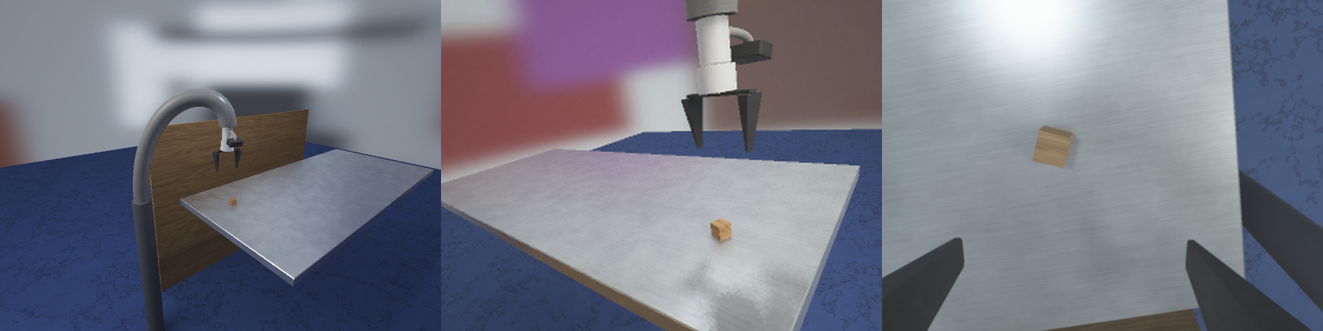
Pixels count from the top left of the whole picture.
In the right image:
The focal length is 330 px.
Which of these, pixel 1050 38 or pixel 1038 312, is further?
pixel 1038 312

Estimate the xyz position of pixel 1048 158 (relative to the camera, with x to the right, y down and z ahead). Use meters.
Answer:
(-0.045, -0.005, 0.279)

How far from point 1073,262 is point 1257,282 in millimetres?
1200

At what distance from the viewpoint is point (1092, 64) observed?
28.4 centimetres

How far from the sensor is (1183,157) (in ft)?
1.006

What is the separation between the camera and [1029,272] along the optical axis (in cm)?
33.8

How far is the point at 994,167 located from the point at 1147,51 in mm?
171

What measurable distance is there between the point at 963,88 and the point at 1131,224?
0.644ft

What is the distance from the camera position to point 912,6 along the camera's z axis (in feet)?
0.889

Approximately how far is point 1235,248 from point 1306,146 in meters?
1.004

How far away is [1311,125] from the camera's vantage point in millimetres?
1127

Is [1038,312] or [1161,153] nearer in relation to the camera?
[1161,153]

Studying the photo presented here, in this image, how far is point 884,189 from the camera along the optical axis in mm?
313

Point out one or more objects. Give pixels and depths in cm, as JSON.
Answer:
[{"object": "block", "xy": [1052, 146], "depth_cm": 27.6}]

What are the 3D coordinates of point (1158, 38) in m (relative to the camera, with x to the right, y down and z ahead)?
(0.047, -0.107, 0.279)

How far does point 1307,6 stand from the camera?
1.026m

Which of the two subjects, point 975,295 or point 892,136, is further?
point 975,295

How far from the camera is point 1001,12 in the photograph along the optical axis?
10.73 inches
